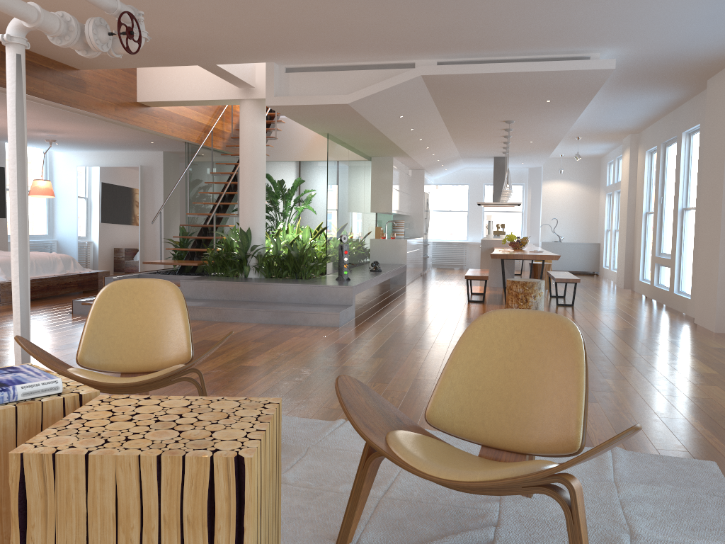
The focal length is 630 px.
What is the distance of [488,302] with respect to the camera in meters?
8.83

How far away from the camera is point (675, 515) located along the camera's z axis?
2.29 metres

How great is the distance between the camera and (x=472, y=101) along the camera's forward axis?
7423mm

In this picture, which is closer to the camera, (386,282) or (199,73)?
(199,73)

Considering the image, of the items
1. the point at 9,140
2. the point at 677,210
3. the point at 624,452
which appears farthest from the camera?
the point at 677,210

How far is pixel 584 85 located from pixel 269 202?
6264mm

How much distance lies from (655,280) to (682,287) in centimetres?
117

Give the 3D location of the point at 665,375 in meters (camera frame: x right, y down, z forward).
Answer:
(2.17, 0.75, 4.51)

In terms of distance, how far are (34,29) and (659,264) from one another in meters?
8.67

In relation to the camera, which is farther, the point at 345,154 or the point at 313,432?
the point at 345,154

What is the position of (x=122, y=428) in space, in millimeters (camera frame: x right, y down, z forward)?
(-606, 395, 1583)

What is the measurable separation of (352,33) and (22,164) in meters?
2.90

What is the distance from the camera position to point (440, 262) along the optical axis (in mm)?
16062

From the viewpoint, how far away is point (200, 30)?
5435mm

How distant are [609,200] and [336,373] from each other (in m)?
11.2

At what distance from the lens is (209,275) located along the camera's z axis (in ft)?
27.5

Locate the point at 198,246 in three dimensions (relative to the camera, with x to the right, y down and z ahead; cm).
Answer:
(-232, -36, 891)

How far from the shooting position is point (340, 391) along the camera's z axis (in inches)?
79.4

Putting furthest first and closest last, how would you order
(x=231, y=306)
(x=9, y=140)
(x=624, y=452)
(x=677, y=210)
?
(x=677, y=210) > (x=231, y=306) > (x=9, y=140) > (x=624, y=452)

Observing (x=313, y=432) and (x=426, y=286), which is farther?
(x=426, y=286)

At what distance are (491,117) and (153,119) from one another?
4.53 meters

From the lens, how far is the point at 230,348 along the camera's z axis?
5.23 meters

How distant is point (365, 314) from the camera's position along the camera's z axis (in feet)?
24.4
